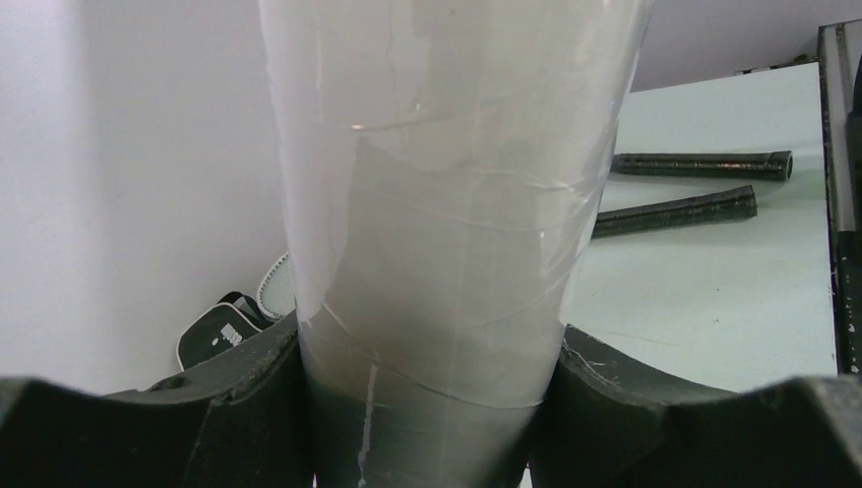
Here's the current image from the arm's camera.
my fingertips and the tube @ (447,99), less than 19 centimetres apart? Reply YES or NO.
YES
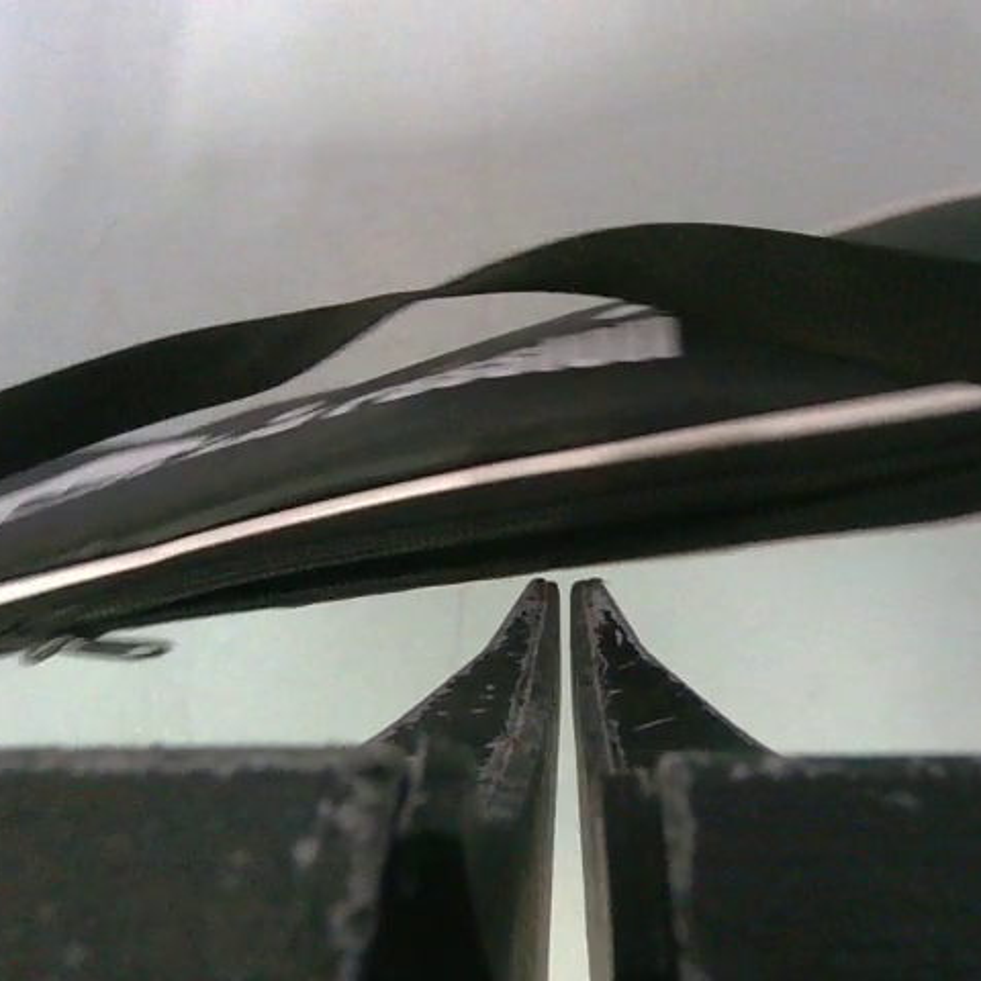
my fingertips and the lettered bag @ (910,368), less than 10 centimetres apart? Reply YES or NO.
YES
